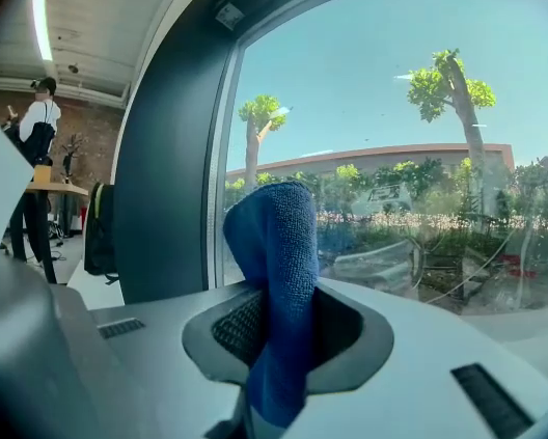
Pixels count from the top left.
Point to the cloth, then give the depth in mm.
column 276, row 282, 83 mm
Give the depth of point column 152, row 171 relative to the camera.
The depth is 162 mm.
